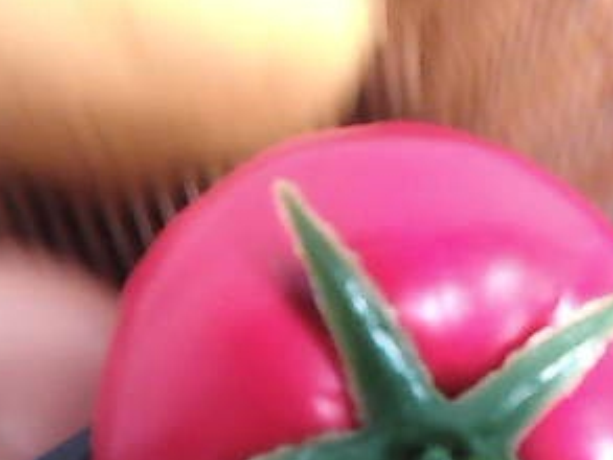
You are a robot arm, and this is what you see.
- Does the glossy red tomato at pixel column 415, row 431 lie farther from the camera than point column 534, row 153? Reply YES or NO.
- NO.
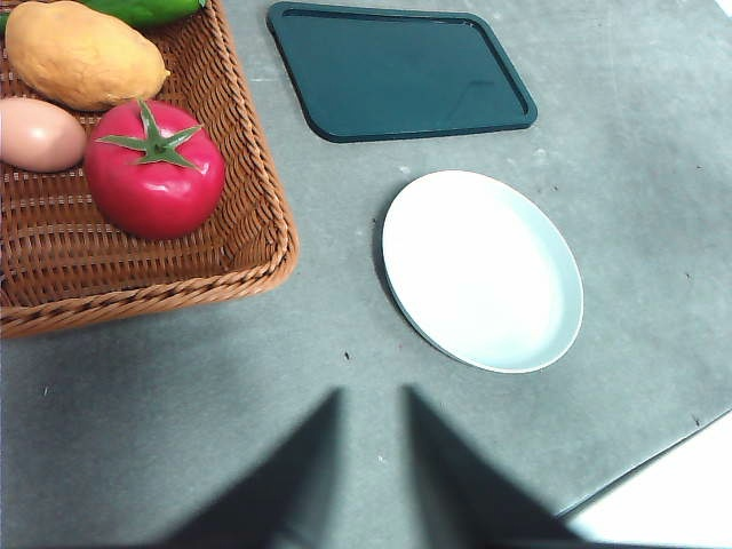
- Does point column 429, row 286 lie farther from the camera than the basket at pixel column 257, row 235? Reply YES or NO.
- YES.
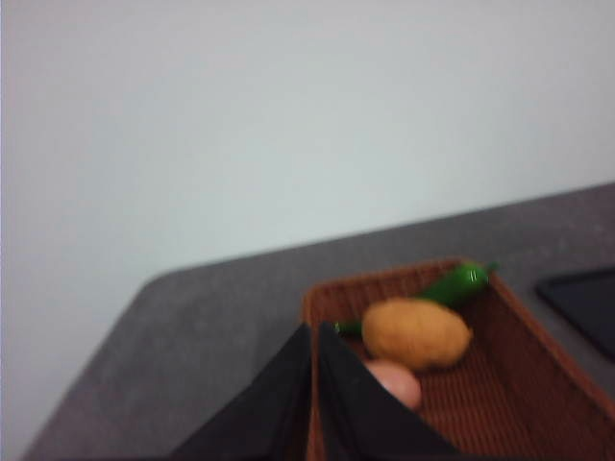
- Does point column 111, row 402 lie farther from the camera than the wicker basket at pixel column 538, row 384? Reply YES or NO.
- YES.
